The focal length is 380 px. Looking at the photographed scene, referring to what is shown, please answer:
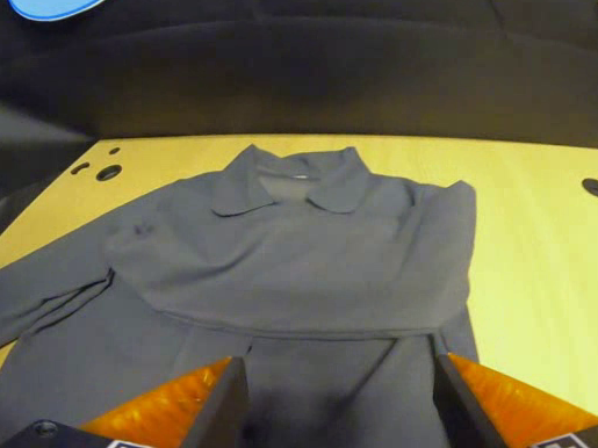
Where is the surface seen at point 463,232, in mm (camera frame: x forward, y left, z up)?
(357, -170, -12)

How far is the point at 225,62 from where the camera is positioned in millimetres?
501

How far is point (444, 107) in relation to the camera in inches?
20.42

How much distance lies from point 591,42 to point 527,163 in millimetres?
245

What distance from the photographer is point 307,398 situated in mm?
272

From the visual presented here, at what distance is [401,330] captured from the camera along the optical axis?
0.297 metres

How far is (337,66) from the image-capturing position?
48.3cm

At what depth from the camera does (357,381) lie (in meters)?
0.279

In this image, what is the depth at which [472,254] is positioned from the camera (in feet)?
1.129

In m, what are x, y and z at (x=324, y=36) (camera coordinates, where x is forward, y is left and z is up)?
(0.437, -0.030, 0.283)

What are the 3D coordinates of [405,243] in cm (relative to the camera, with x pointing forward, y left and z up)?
(38.9, -11.5, -2.4)

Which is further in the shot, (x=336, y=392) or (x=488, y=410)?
(x=336, y=392)

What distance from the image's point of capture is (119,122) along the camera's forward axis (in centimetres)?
67.9

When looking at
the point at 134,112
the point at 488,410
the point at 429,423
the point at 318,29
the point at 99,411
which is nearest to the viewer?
the point at 488,410

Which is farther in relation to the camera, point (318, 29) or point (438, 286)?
point (318, 29)

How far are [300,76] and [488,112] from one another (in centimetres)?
30.2

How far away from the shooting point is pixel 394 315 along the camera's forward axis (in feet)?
1.014

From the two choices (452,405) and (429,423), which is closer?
(452,405)

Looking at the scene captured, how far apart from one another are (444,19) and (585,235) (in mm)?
360

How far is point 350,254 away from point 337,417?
0.646 ft

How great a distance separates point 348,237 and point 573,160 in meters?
0.422

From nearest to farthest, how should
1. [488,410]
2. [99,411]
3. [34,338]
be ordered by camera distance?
[488,410], [99,411], [34,338]

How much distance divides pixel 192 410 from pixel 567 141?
69.0cm
